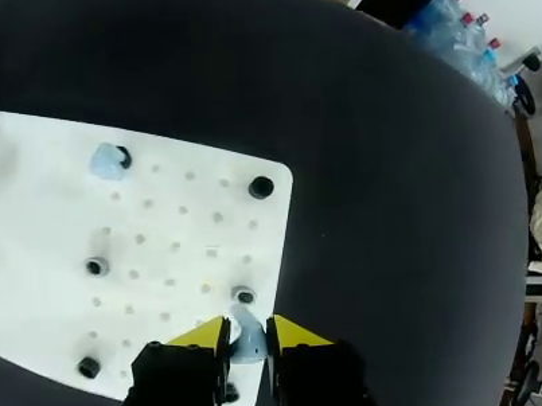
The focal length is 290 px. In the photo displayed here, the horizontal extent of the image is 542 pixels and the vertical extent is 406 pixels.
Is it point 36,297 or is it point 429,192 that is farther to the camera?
point 429,192

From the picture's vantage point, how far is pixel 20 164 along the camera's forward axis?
12.1cm

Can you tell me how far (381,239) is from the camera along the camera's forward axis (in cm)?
18.7

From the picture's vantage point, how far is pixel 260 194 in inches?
6.03

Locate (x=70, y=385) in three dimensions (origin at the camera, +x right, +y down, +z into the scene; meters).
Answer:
(-0.117, 0.106, 0.109)

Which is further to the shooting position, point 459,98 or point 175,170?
point 459,98

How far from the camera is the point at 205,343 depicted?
0.085 m

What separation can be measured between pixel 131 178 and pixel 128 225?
26mm

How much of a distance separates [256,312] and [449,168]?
0.687 feet

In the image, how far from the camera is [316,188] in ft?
0.582

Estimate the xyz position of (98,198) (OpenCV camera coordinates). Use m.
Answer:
(-0.093, -0.004, 0.135)

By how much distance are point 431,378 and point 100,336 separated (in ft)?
0.845

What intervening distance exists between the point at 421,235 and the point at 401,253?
2.6 centimetres

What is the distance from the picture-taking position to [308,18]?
204mm

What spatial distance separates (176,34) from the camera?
16.8 centimetres

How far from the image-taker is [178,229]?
0.476 feet

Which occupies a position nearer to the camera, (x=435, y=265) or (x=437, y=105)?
(x=435, y=265)

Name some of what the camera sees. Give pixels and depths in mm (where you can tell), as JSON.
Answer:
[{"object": "white board", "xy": [170, 219], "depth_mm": 145}, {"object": "earbud", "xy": [245, 335]}]
